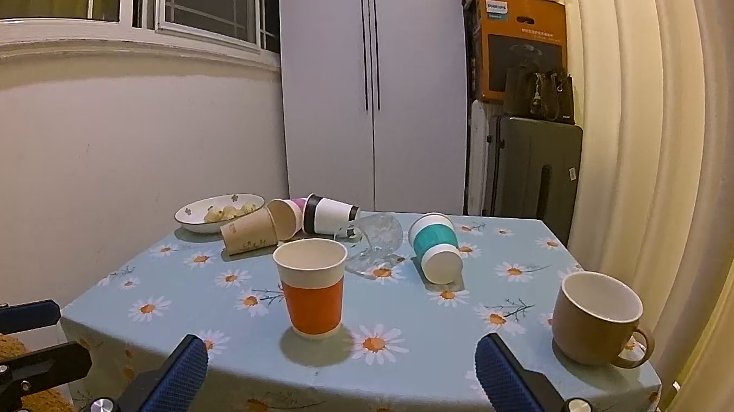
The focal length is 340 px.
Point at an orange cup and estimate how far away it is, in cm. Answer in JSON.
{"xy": [302, 289], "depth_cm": 31.5}
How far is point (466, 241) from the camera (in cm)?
56.5
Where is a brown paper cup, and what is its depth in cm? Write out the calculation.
Pixel: (248, 233)
Edges: (223, 238), (273, 225)
Span in the image = sqrt((273 - 223)^2 + (238 - 225)^2) = 52 px
Real span: about 8.6 cm
Depth = focal length * real span / span in the image = 340 * 8.6 / 52 = 56.2 cm
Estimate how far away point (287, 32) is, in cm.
157.4
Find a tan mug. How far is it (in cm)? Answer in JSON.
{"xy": [589, 338], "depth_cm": 24.2}
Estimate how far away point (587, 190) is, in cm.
105.8
